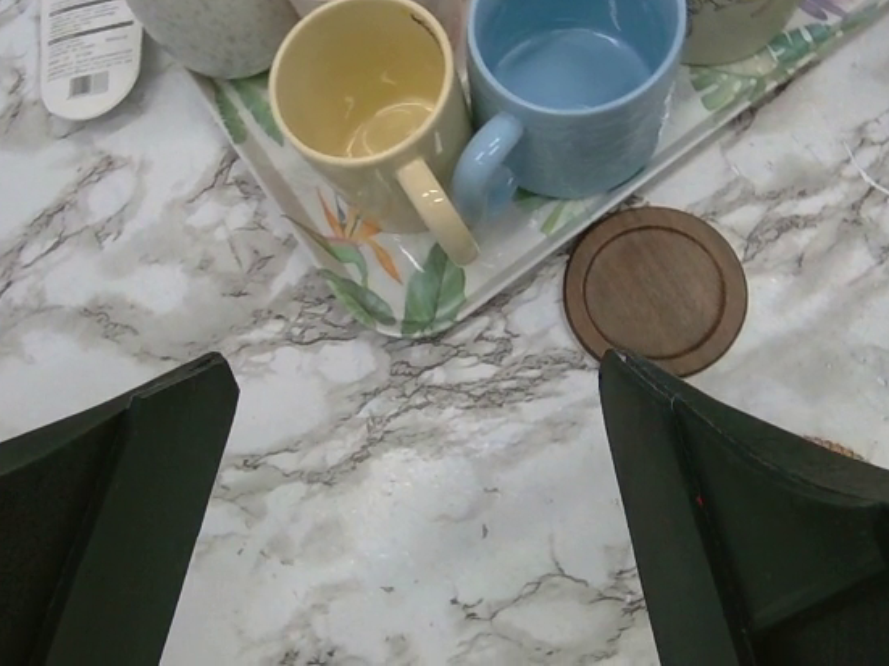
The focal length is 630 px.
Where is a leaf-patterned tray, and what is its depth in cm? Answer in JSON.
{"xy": [399, 286], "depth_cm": 34.3}
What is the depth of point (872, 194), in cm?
31.8
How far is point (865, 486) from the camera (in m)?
0.070
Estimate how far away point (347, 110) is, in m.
0.324
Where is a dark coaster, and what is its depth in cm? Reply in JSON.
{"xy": [654, 287], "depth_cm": 31.8}
